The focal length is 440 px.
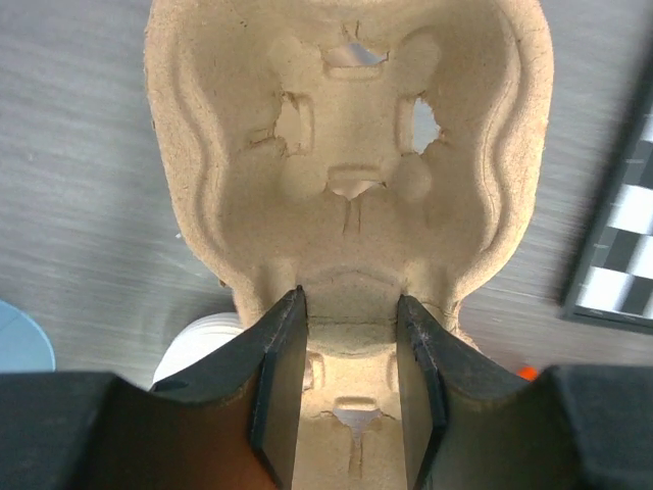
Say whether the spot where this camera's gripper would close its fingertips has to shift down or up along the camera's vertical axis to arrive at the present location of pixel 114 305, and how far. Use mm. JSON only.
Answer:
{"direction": "down", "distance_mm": 27}

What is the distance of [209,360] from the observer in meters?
0.09

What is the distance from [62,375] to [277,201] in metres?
0.12

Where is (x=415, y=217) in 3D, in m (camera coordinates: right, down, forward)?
(0.031, -0.009, 0.149)

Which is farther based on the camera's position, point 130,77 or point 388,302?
point 130,77

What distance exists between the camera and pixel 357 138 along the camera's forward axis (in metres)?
0.15

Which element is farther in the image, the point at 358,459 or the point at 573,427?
the point at 358,459

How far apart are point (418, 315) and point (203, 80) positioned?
84 mm

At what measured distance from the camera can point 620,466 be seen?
1.13 inches

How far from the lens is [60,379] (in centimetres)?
3.6

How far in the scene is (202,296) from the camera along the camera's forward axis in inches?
13.73

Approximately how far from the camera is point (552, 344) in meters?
0.39

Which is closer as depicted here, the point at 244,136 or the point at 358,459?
the point at 244,136

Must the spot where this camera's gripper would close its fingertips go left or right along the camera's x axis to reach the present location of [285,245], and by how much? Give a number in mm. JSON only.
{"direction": "left", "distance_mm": 21}

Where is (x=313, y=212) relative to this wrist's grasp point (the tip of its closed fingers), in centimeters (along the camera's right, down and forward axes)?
(-1.2, -3.0, 0.4)

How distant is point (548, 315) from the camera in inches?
15.14

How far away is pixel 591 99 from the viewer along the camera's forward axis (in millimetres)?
331

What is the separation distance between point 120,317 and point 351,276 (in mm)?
270

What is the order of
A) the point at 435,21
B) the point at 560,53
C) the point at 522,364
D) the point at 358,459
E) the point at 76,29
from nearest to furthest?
the point at 435,21 < the point at 358,459 < the point at 76,29 < the point at 560,53 < the point at 522,364

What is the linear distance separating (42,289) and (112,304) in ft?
0.16

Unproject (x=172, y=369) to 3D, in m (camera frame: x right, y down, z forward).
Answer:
(-0.108, 0.088, 0.319)

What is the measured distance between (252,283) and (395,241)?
48mm

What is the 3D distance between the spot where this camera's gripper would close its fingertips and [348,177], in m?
0.04

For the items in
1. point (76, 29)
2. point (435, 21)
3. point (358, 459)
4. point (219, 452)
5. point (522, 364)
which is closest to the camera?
point (219, 452)

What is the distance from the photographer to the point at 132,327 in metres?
0.35

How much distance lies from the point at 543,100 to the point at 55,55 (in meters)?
0.30

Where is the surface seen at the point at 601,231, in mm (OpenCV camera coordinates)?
(225, -11, 344)
